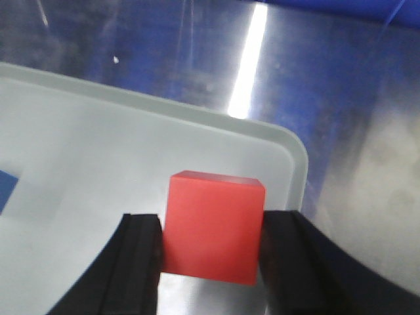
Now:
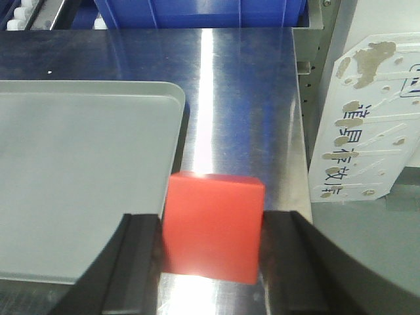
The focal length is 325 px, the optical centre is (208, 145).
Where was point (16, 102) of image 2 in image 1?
[73, 109]
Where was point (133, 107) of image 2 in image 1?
[229, 152]
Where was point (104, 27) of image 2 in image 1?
out of view
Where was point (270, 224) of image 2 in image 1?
on the gripper
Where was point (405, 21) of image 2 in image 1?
out of view
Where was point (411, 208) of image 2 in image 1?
out of view
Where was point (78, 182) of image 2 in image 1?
hidden
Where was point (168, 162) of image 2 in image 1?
hidden
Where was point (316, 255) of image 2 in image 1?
on the gripper
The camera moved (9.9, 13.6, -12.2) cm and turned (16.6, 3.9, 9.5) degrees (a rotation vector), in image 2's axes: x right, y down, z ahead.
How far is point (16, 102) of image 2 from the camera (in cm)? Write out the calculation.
Match in image 1: (73, 109)
Lens distortion: small
Without the rotation = (73, 109) rotated by (-16.6, -3.9, -9.5) degrees = (47, 230)
Parallax in y = 230 - 102 = 128 px
Pixels from centre = 230 - 145 = 85 px
Depth = (focal length * move down - pixels from centre * move ahead) / parallax = (325 * 13.6 - 85 * (-12.2)) / 128 = (4420 - (-1037)) / 128 = 5457 / 128 = 42.6 cm
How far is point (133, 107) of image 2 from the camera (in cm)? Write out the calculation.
Match in image 1: (229, 152)
Lens distortion: small
Without the rotation = (229, 152) rotated by (-16.6, -3.9, -9.5) degrees = (216, 247)
Parallax in y = 247 - 107 = 140 px
Pixels from centre = 247 - 145 = 102 px
Depth = (focal length * move down - pixels from centre * move ahead) / parallax = (325 * 13.6 - 102 * (-12.2)) / 140 = (4420 - (-1244.4)) / 140 = 5664.4 / 140 = 40.5 cm
